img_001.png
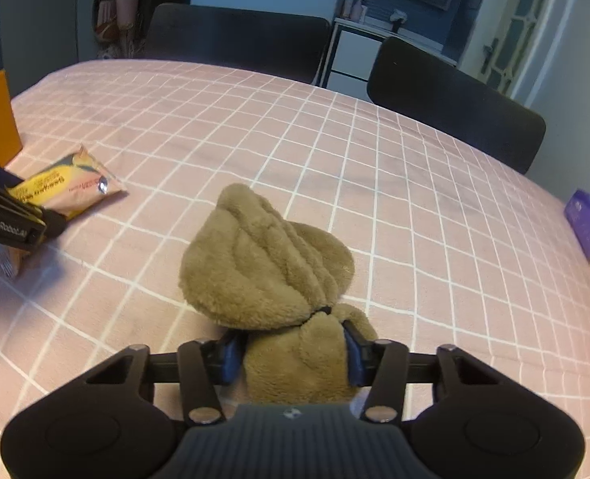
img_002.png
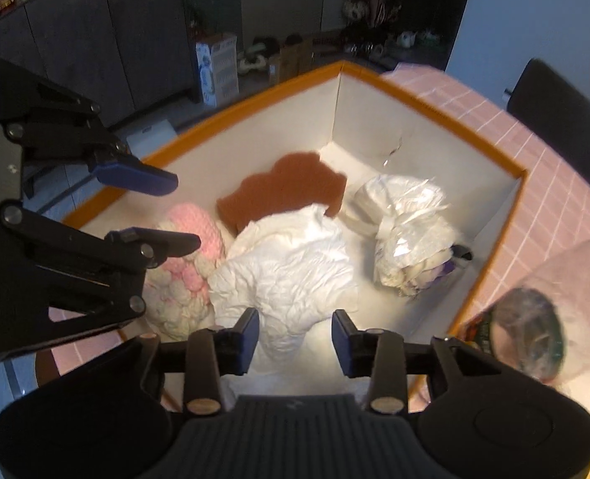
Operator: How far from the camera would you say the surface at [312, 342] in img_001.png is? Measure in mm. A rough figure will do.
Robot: approximately 108 mm
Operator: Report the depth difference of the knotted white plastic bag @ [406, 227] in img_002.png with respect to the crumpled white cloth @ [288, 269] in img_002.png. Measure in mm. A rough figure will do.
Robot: approximately 39 mm
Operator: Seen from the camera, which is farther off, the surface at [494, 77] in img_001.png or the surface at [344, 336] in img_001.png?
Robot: the surface at [494, 77] in img_001.png
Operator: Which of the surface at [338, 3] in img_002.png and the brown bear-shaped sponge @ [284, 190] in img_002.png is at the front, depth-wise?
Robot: the brown bear-shaped sponge @ [284, 190] in img_002.png
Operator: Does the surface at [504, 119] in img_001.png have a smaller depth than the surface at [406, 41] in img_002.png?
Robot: yes
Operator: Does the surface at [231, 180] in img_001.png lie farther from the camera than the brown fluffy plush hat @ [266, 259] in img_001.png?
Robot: yes
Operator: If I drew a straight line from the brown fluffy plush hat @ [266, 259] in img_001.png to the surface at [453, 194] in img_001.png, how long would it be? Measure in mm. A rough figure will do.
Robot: approximately 313 mm
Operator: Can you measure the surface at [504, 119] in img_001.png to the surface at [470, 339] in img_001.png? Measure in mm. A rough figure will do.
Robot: approximately 513 mm
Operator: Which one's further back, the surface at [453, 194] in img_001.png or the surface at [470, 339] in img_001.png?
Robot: the surface at [453, 194] in img_001.png
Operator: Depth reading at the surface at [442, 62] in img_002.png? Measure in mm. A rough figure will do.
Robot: approximately 2288 mm
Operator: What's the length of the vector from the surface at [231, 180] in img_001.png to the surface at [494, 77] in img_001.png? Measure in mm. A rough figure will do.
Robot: approximately 1638 mm
